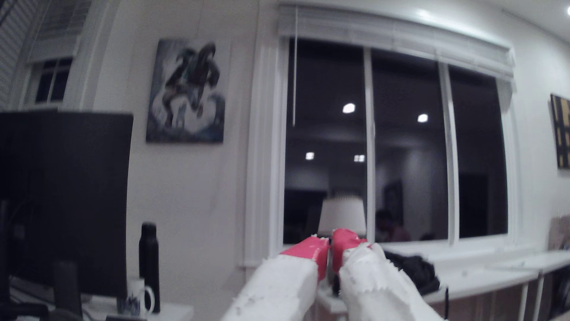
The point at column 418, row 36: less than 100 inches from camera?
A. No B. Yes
B
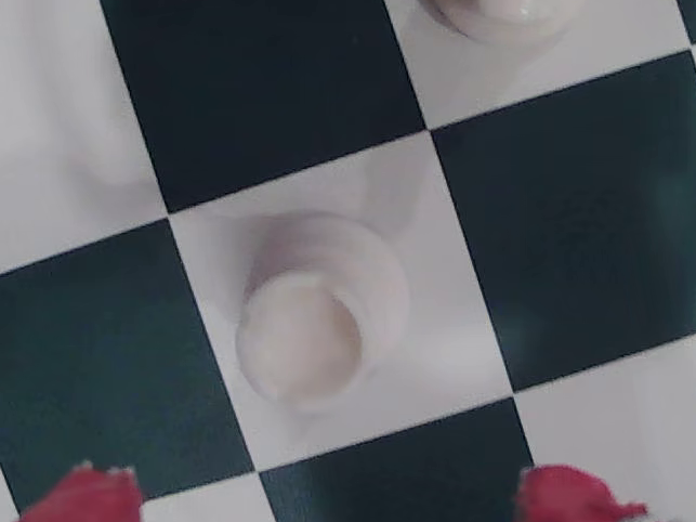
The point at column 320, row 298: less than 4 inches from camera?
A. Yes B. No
B
